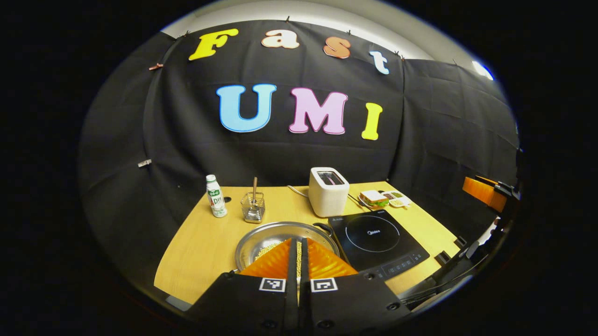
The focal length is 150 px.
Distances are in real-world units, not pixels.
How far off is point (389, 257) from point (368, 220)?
197 millimetres

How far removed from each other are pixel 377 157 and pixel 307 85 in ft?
2.537

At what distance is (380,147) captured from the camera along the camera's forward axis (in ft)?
3.348

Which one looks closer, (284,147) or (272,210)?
(272,210)

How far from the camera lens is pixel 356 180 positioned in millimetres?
1087

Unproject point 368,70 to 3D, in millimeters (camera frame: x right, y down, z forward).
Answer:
(468, -814, 754)

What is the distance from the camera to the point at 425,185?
88.6 centimetres

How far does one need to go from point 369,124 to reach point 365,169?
37.8 cm

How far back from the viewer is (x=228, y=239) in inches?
16.89

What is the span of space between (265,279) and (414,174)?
1.298 meters

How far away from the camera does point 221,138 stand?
2.489ft

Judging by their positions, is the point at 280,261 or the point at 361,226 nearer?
the point at 280,261

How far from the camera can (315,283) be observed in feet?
0.214

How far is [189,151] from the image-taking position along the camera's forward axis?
2.364 feet

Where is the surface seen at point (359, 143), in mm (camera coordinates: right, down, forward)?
(395, -221, 970)

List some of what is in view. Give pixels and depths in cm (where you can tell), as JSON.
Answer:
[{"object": "shallow steel pot", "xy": [261, 238], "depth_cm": 40.2}, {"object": "black induction cooktop", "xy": [378, 238], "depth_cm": 38.8}, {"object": "plate", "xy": [363, 202], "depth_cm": 66.0}, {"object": "small bottle", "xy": [215, 196], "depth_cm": 50.1}, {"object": "white toaster", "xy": [328, 191], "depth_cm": 54.0}, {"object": "wire basket", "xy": [253, 207]}]

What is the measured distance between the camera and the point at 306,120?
839 millimetres
